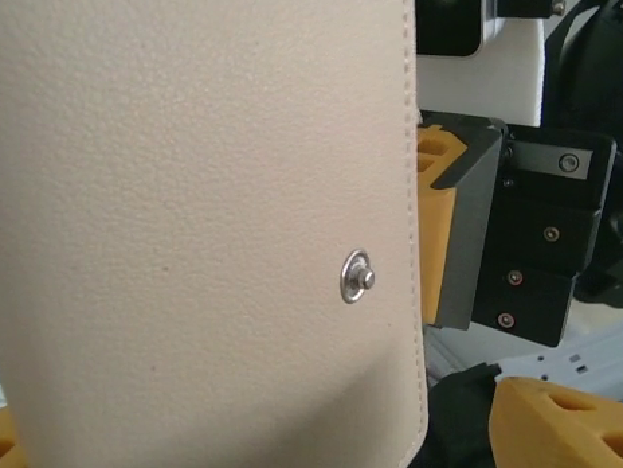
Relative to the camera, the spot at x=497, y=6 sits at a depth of 162 mm.
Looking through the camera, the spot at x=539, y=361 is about 463 mm away.
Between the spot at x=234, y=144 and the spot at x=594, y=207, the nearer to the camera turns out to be the spot at x=234, y=144.
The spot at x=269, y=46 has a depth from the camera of 63 mm.
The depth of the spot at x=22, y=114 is 45 mm.
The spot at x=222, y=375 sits 66 mm from the camera.
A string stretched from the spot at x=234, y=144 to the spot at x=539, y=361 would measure 466 mm.
